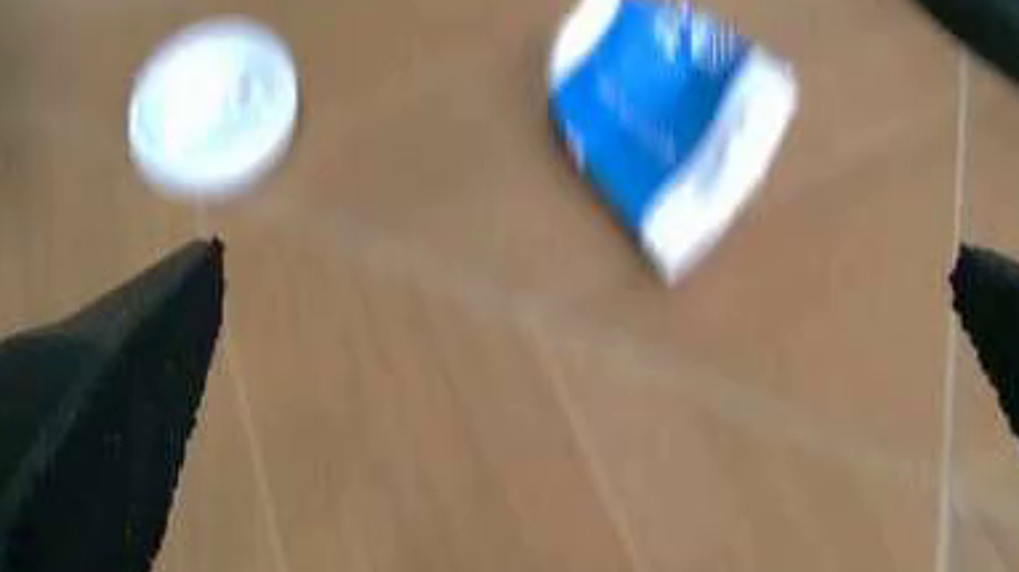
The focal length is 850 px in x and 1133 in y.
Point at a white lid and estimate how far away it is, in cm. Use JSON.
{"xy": [216, 110], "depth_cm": 48.2}
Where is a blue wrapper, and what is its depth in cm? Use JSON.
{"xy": [671, 123], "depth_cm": 45.0}
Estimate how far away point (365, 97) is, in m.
0.505
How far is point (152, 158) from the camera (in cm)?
46.4
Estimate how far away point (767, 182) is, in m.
0.473
